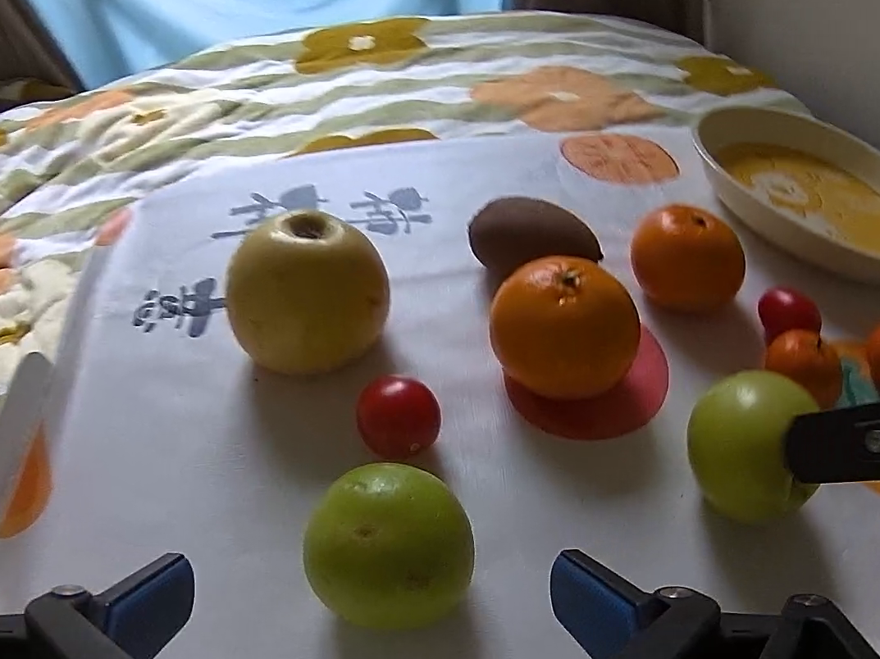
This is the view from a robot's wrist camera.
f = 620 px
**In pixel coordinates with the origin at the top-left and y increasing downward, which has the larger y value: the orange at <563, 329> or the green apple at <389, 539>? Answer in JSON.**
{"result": "the green apple"}

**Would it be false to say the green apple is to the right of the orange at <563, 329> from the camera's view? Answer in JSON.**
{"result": "yes"}

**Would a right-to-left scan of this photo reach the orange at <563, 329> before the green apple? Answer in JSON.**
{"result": "yes"}

